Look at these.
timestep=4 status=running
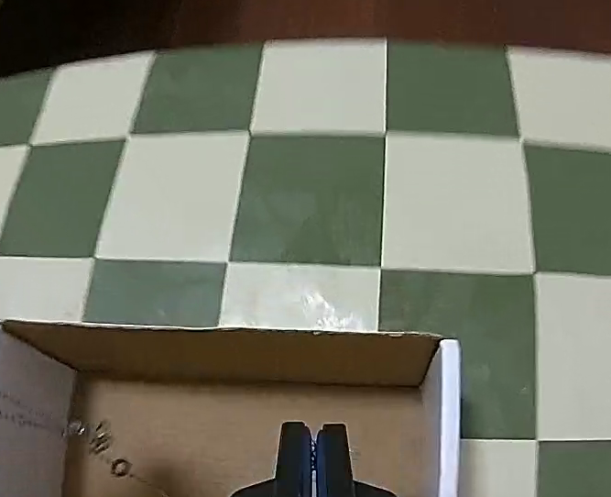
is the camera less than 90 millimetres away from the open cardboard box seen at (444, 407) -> No
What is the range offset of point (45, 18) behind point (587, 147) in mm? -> 795 millimetres
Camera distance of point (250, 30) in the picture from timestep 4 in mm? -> 972 millimetres
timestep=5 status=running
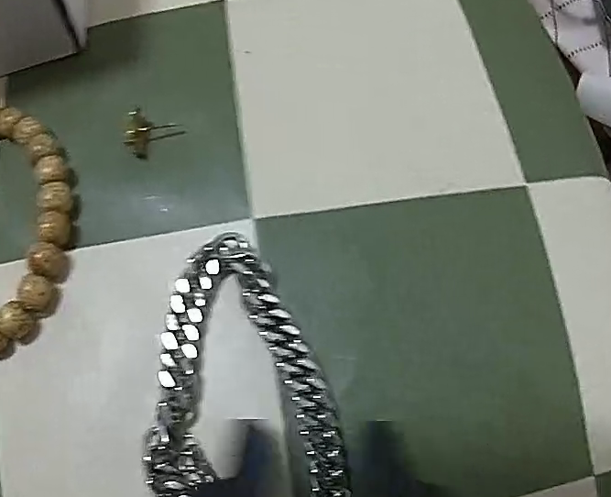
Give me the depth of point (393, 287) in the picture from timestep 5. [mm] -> 138 millimetres
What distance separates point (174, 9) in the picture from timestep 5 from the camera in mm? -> 171 millimetres
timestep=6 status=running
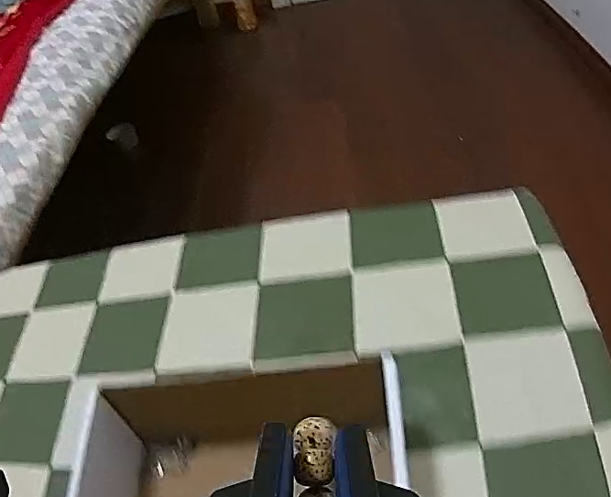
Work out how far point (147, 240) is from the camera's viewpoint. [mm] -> 1244 millimetres
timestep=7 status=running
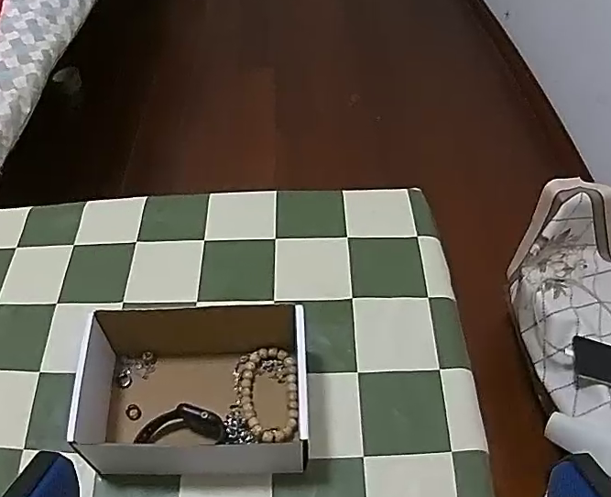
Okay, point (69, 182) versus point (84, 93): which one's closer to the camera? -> Point (69, 182)
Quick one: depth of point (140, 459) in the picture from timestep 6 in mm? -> 350 millimetres
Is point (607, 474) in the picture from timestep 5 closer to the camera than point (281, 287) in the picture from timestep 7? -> Yes
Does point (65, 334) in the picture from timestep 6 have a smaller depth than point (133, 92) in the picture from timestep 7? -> Yes
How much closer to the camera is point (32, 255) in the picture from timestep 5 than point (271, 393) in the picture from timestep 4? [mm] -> 114 millimetres
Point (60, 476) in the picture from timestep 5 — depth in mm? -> 122 millimetres
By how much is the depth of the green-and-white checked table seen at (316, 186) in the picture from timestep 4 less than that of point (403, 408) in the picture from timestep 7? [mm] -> 176 millimetres
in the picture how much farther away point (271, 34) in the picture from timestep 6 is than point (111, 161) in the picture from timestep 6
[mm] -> 467 millimetres
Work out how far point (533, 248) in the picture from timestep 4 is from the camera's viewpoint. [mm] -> 265 millimetres
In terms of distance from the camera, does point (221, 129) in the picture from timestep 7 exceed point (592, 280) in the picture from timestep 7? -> Yes
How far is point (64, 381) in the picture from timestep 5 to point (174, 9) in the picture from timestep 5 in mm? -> 120 millimetres
